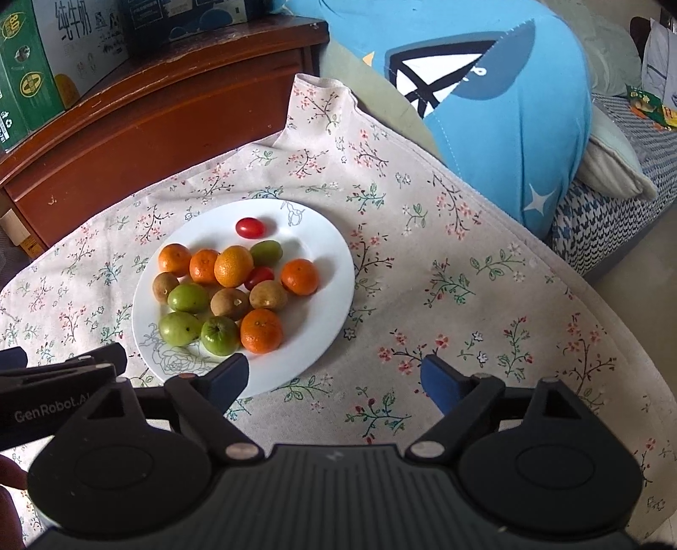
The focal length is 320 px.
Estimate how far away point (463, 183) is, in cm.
20.0
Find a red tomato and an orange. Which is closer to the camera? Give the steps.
Red tomato: pixel (250, 228), depth ≈ 28.7 cm
Orange: pixel (259, 327), depth ≈ 21.5 cm
Compare the depths: 21.5 < 28.7
Answer: orange
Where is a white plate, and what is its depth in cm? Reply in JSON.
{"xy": [313, 320], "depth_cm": 24.0}
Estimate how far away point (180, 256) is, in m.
0.262
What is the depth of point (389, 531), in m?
0.037
